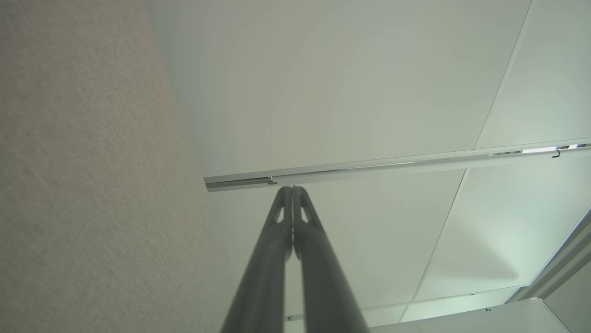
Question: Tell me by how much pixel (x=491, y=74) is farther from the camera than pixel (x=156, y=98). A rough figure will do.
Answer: 12 cm

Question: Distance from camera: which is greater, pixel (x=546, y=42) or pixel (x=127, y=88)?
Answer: Pixel (x=546, y=42)

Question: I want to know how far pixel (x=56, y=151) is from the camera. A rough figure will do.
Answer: 14 cm

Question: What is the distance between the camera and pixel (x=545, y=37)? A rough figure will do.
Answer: 37 cm

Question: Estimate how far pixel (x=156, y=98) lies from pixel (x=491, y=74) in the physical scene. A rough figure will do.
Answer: 54 cm

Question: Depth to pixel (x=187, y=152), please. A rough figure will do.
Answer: 36 cm

